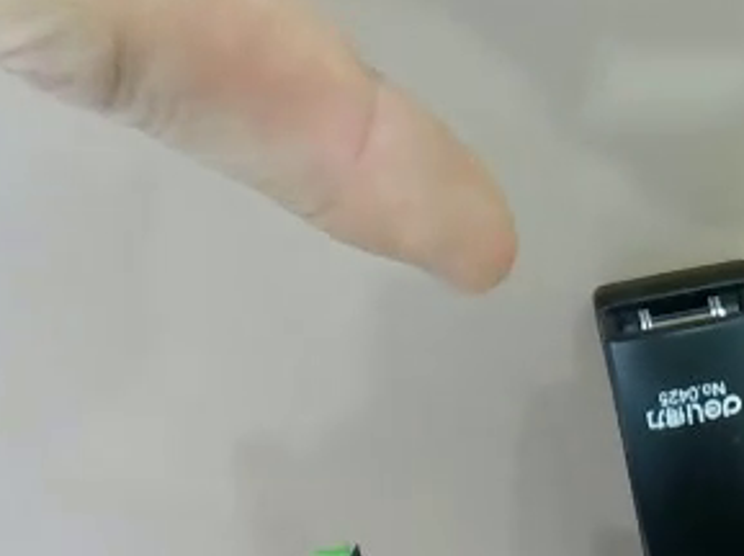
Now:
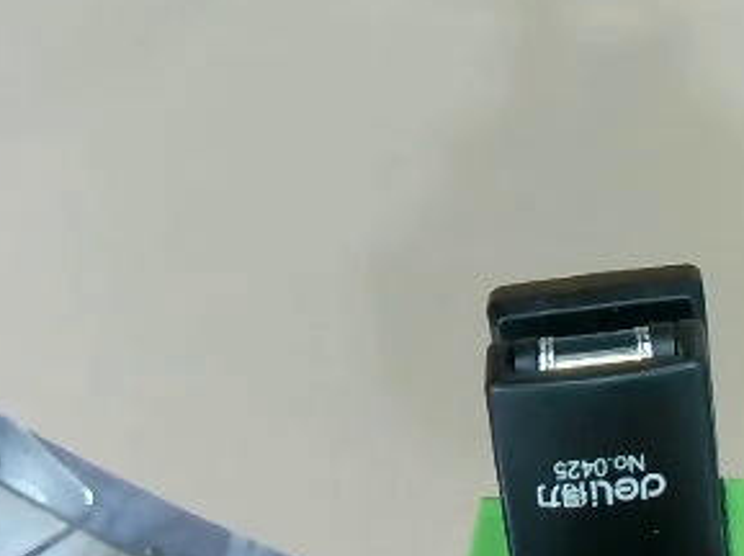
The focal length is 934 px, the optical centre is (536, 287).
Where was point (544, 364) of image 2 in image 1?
moved
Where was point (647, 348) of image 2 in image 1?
moved
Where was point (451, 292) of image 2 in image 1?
[310, 536]
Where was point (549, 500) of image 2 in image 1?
moved
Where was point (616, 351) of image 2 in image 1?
moved
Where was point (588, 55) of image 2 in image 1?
[574, 165]
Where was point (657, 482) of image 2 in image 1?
moved
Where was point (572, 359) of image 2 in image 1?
moved
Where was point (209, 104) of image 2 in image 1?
out of view
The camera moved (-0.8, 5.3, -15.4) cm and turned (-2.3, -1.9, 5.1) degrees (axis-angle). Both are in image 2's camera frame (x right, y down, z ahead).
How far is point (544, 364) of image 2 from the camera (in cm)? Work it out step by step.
Match in image 1: it moved, so can't triangulate
Estimated depth ≈ 11.7 cm
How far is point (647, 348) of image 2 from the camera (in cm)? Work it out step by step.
Match in image 1: it moved, so can't triangulate
Estimated depth ≈ 11.7 cm
